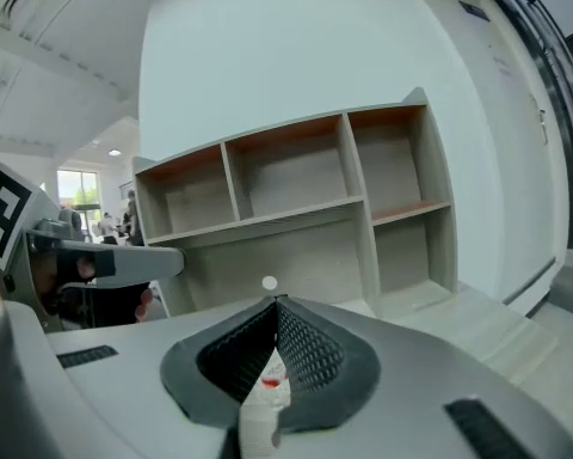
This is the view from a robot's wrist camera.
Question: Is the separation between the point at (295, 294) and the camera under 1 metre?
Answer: Yes

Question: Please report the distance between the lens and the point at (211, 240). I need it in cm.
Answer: 56.5 centimetres

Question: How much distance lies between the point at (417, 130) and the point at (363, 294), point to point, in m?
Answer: 0.541 metres

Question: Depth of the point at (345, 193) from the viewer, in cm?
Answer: 52.7 centimetres

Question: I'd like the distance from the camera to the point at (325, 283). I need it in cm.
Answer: 58.1 centimetres

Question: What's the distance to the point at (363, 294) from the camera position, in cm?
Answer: 57.0 centimetres

